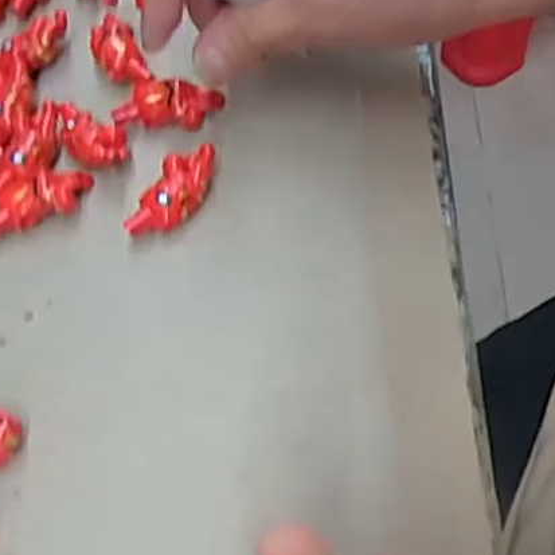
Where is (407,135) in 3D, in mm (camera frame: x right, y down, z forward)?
(52, -57, 326)

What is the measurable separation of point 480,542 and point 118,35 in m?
0.237

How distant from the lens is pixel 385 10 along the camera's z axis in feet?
0.882

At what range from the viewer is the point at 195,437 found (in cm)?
27.2

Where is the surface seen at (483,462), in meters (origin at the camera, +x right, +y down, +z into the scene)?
(0.069, 0.062, 0.267)

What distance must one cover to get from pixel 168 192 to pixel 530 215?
85.3 cm

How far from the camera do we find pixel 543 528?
0.315m

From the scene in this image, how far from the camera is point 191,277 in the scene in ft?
0.974

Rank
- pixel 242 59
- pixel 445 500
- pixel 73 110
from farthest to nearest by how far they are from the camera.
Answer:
1. pixel 73 110
2. pixel 242 59
3. pixel 445 500

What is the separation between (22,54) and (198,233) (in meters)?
0.112

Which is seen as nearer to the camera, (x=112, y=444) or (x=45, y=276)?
(x=112, y=444)

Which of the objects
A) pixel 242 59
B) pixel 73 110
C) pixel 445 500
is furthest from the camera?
pixel 73 110

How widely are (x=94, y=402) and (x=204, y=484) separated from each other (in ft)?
0.163

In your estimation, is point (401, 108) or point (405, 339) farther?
point (401, 108)

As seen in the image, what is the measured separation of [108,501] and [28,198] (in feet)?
0.379

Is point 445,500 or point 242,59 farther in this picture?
point 242,59

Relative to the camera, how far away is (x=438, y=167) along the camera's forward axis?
1.046 feet

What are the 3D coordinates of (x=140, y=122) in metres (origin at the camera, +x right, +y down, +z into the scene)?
(-0.054, -0.061, 0.324)

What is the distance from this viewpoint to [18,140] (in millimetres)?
321

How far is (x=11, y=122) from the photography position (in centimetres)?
32.7

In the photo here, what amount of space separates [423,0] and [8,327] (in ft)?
0.600

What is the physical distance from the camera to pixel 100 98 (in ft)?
1.116

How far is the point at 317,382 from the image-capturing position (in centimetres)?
27.7
